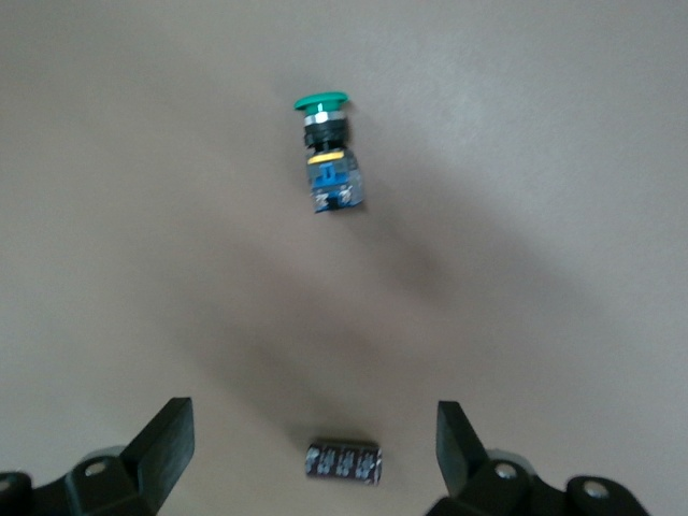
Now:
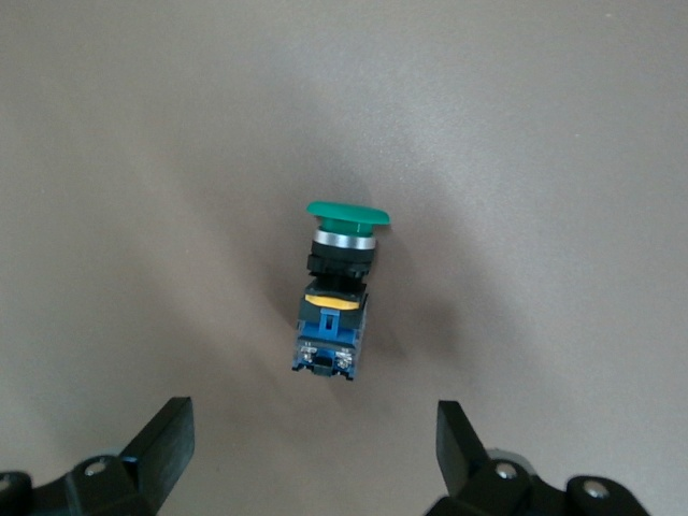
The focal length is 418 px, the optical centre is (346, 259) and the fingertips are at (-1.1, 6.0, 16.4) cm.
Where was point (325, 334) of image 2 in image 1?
[328, 182]
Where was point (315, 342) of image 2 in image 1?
[323, 188]
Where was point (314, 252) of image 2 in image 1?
[306, 132]
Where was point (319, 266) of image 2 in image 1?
[311, 139]
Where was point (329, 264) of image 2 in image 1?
[317, 136]
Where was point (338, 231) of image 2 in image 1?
[315, 112]
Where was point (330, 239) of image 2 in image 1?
[312, 119]
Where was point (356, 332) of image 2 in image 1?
[347, 173]
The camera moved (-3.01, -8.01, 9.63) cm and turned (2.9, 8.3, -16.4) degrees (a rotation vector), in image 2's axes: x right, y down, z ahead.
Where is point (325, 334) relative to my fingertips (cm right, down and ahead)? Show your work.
Same point in image 1: (328, 182)
Lens distortion: small
Corrected for the turn = (328, 182) rotated by (-2.9, -8.3, 16.4) degrees = (288, 192)
Shift in y = 192 - 334 = -142 px
Pixels from centre = 192 - 259 = -67 px
Depth = (focal length · move down - pixels from centre · move ahead) / shift = (418 · (-8.01) - (-67) · 9.63) / (-142) = (-3348.18 - (-645.21)) / (-142) = -2702.97 / (-142) = 19.0 cm
Right of the camera = (x - centre x) · depth / focal length = (325 - 346) · 19.0 / 418 = -1.0 cm
Down from the camera = (y - centre y) · depth / focal length = (334 - 259) · 19.0 / 418 = 3.4 cm
From the fingertips = (right, down, depth) - fingertips = (-1.0, 3.4, 19.0) - (-1.1, 6.0, 16.4) = (0.1, -2.6, 2.6) cm
Would the fingertips close on that exact spot? no
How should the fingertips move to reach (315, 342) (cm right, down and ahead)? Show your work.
Same point in image 1: (323, 188)
Lens distortion: small
Corrected for the turn = (323, 188) rotated by (-2.9, -8.3, 16.4) degrees = (281, 196)
Shift in y = 196 - 342 = -146 px
Pixels from centre = 196 - 259 = -63 px
Depth = (focal length · move down - pixels from centre · move ahead) / shift = (418 · (-8.01) - (-63) · 9.63) / (-146) = (-3348.18 - (-606.69)) / (-146) = -2741.49 / (-146) = 18.8 cm
Right of the camera = (x - centre x) · depth / focal length = (315 - 346) · 18.8 / 418 = -1.4 cm
Down from the camera = (y - centre y) · depth / focal length = (342 - 259) · 18.8 / 418 = 3.7 cm
From the fingertips = (right, down, depth) - fingertips = (-1.4, 3.7, 18.8) - (-1.1, 6.0, 16.4) = (-0.3, -2.3, 2.4) cm
Would the fingertips close on that exact spot? no
